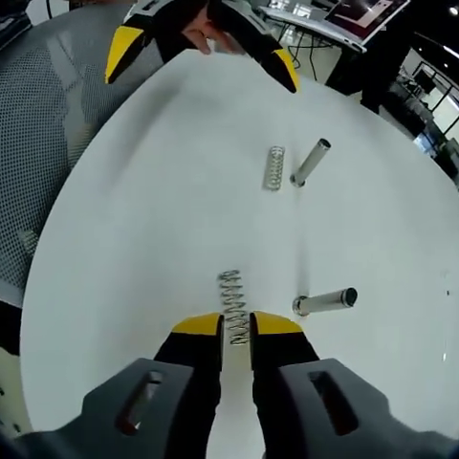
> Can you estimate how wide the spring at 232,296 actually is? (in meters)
0.017 m.
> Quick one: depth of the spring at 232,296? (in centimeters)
13.6 cm.
